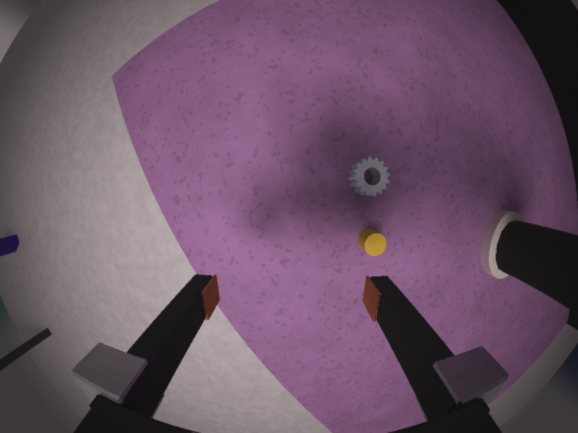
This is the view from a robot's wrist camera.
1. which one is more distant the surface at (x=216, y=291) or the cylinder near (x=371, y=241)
The cylinder near (x=371, y=241) is further away.
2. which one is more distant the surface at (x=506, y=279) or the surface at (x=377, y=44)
The surface at (x=506, y=279) is further away.
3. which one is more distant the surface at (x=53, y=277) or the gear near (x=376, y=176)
The surface at (x=53, y=277) is further away.
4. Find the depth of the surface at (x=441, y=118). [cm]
Depth: 19.4 centimeters.
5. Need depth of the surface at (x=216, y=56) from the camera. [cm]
The surface at (x=216, y=56) sits about 19.3 centimeters away.
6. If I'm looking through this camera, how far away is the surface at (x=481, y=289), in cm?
Around 21.8 centimeters.
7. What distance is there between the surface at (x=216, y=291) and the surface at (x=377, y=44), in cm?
Straight line: 27.9 centimeters.
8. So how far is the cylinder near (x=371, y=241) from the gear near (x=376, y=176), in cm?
Straight line: 6.0 centimeters.
